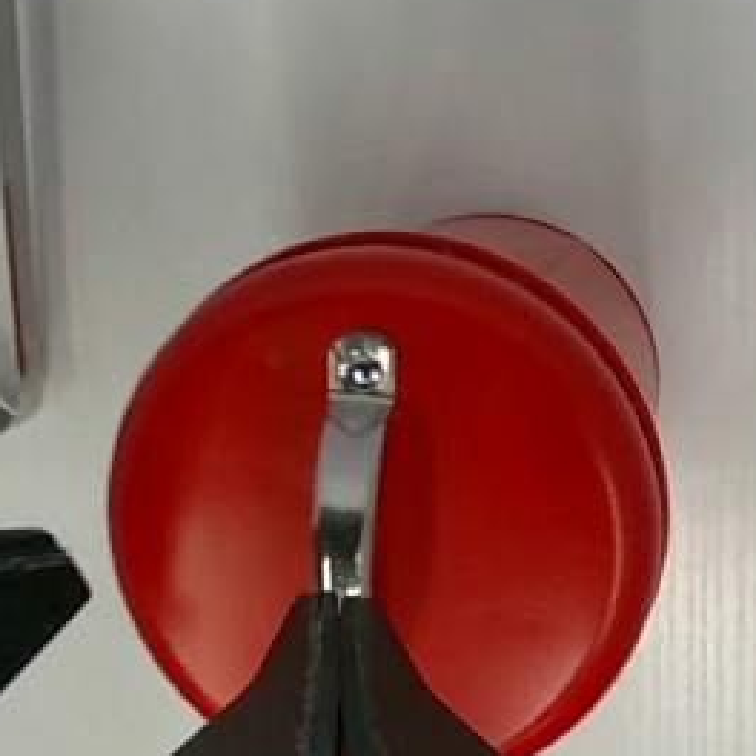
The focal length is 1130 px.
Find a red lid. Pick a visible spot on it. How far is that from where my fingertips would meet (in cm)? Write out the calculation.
Where the fingertips would meet: at (339, 619), depth: about 14.9 cm
Red lid: at (522, 482), depth: about 19.5 cm
Forward = object depth - fingertip depth = 19.5 - 14.9 = 4.6 cm
Right of the fingertips: about 3.1 cm
Down from the fingertips: about -1.8 cm
Distance = sqrt(forward^2 + right^2 + down^2) = sqrt(4.6^2 + 3.1^2 + (-1.8)^2) = 5.8 cm
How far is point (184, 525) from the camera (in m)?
0.214
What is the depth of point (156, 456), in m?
0.213
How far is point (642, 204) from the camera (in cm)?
33.1
